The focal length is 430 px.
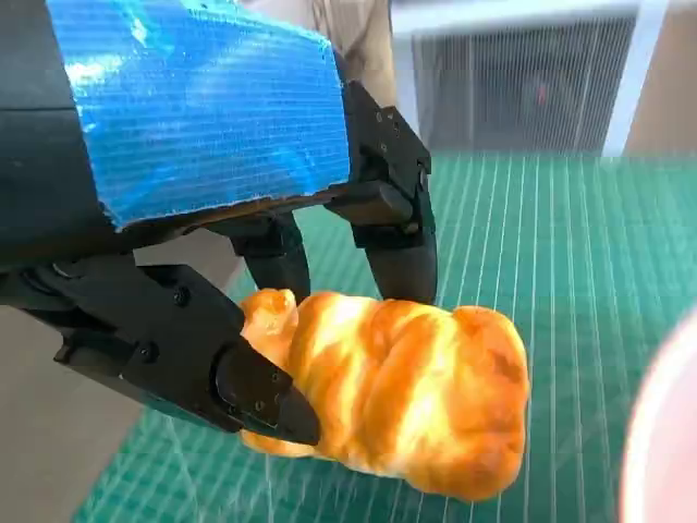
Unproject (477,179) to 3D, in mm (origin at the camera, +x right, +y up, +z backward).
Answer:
(103, 67, -338)

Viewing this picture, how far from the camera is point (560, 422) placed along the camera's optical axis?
188 mm

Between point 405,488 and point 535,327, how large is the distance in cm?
10.9

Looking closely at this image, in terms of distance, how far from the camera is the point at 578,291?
9.45 inches

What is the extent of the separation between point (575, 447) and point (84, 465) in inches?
8.94

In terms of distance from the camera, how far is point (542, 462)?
0.580ft

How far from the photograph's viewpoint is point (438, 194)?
33.0 centimetres

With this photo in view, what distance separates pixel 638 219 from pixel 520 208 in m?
0.073

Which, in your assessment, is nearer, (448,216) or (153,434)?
(153,434)

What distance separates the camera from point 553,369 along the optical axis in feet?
0.678

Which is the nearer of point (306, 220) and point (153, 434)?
point (153, 434)

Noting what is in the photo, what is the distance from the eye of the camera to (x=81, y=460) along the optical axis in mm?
208

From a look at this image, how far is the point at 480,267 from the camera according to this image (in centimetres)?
26.5

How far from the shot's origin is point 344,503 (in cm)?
17.6

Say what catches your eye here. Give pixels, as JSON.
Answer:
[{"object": "elongated golden bread roll", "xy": [393, 392]}]

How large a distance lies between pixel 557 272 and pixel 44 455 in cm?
29.5

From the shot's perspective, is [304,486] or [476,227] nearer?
[304,486]

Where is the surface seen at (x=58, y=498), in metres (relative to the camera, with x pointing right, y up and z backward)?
(-0.134, -0.108, -0.196)
